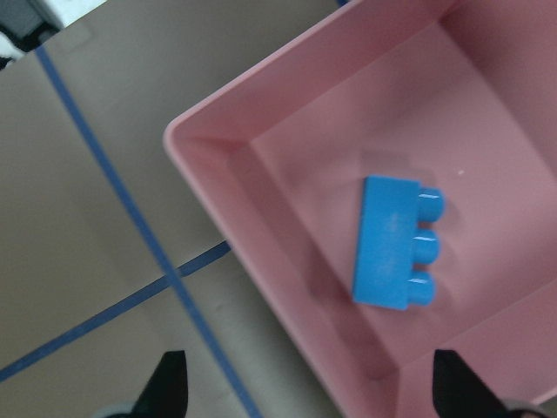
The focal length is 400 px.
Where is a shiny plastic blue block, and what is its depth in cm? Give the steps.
Position in the image: (387, 252)
Edges: (391, 309), (405, 180)
Apparent size = sqrt((405 - 391)**2 + (309 - 180)**2) = 130 px
Physical size ~ 9.4 cm
Distance from the camera = focal length * physical size / apparent size = 400 * 9.4 / 130 = 28.9 cm
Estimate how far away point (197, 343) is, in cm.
34.3
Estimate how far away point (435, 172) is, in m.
0.321
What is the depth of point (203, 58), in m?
0.342
